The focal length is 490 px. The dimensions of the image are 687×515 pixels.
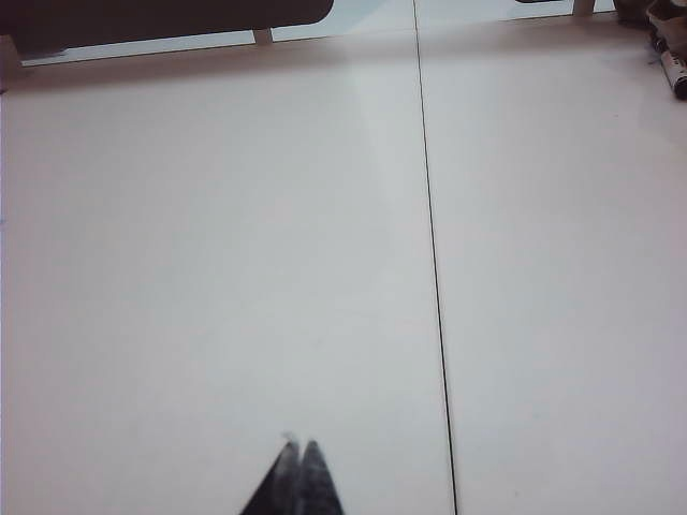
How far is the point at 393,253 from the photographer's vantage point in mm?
300

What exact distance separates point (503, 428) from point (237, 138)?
13.47 inches

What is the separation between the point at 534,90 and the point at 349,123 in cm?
17.4

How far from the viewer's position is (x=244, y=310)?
278mm

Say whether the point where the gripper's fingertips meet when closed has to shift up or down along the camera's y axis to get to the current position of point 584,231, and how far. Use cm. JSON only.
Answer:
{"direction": "up", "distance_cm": 5.2}

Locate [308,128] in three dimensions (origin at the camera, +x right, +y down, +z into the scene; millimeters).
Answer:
(-37, -117, 445)

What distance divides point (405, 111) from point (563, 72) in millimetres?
164

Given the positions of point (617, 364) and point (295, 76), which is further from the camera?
point (295, 76)

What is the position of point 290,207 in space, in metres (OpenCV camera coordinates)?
(-0.043, -0.035, 0.352)

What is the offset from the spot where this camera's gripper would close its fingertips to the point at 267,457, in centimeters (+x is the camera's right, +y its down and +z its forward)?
(-2.6, 4.9, 11.3)

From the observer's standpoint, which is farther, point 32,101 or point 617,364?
point 32,101

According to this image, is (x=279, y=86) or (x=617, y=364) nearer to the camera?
(x=617, y=364)

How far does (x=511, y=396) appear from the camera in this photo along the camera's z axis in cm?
21.8

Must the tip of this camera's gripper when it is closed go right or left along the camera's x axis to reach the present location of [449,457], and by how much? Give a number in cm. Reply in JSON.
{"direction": "right", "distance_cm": 5.0}

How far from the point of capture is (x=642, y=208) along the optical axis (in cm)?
30.7

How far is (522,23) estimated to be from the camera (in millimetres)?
601

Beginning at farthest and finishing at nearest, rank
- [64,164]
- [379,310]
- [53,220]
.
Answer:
[64,164] → [53,220] → [379,310]

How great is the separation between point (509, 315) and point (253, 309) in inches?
5.47

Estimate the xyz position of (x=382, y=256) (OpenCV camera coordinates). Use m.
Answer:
(0.020, 0.001, 0.300)

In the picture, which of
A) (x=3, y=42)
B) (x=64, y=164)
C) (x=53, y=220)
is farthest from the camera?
(x=3, y=42)

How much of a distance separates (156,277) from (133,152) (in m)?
0.19

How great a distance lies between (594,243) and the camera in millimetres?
289

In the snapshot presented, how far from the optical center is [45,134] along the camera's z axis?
0.50 m

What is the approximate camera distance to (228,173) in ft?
1.31

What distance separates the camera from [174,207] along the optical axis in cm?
36.8

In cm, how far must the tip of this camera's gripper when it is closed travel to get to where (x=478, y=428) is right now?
13.4

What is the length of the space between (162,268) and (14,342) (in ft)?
0.29
